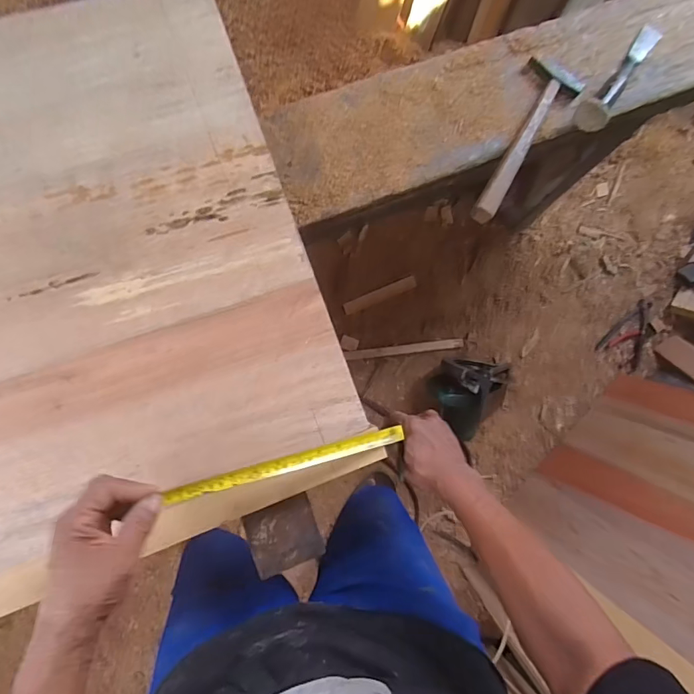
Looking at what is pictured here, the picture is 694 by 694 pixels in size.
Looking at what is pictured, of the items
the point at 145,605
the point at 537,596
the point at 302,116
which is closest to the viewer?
the point at 537,596

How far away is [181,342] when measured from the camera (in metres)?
0.526

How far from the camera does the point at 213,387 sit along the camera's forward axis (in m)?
0.523

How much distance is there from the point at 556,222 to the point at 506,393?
1.627 ft

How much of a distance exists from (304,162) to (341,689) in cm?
59.2

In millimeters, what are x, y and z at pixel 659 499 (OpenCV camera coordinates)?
(717, 349, 1022)

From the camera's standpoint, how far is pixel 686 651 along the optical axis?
82.5 centimetres

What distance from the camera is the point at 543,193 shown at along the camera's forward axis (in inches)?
40.23

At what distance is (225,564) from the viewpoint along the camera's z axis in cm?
67.6

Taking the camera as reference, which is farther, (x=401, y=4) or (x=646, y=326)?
(x=646, y=326)

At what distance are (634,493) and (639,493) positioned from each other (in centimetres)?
1.5

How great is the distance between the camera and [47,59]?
1.738 ft

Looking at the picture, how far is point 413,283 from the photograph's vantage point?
4.052ft

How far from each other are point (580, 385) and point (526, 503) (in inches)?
14.50

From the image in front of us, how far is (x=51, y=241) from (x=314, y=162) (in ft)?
1.120

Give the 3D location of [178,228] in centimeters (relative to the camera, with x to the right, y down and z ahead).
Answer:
(-20.4, -14.3, 53.9)

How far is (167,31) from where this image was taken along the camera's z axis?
1.835 ft

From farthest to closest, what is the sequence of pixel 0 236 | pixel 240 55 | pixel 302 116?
pixel 240 55
pixel 302 116
pixel 0 236

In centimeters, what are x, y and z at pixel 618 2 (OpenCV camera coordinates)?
(43.2, -54.8, 70.9)

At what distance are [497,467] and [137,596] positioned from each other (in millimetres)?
999

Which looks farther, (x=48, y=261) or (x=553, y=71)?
(x=553, y=71)

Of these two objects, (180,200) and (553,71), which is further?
(553,71)

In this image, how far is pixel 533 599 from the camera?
40.7 centimetres
